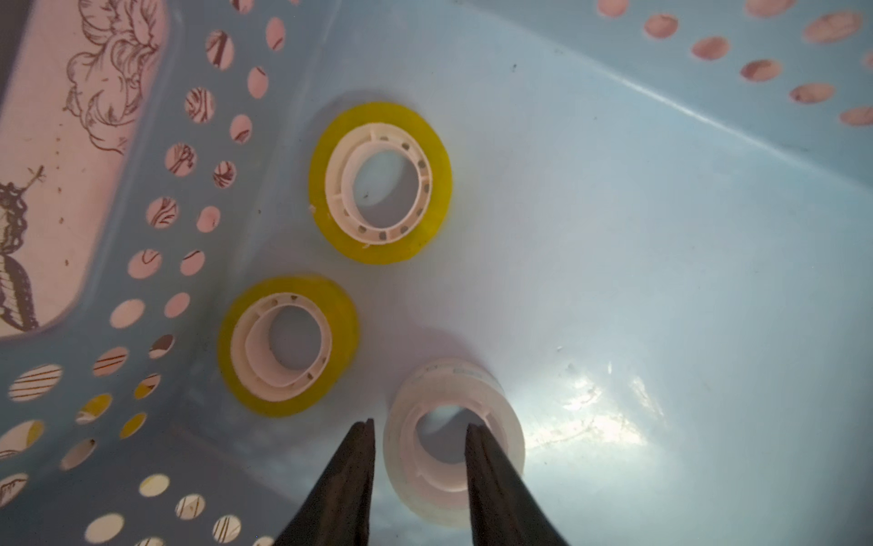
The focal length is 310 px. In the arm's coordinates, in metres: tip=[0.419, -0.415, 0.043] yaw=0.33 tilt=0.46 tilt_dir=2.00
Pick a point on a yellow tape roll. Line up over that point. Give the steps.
Yellow tape roll: pixel (277, 391)
Spot straight below the gripper: (424, 427)
Error right in the image ≈ -0.053 m
Error up in the image ≈ 0.009 m
Image right, in the arm's axes = (cos(yaw), sin(yaw)) = (cos(0.33), sin(0.33)) = (0.946, 0.324)
Image up, in the arm's axes = (-sin(yaw), cos(yaw)) = (-0.324, 0.946)
Move = error right × image right + error up × image up = -0.053 × (0.946, 0.324) + 0.009 × (-0.324, 0.946) = (-0.053, -0.009) m
New position = tip + move = (0.419, -0.415) + (-0.053, -0.009) = (0.366, -0.424) m
Distance to move = √((-0.053)² + (-0.009)²) = 0.054 m
Lined up already (within 0.02 m)? 0.054 ≥ 0.02, so no
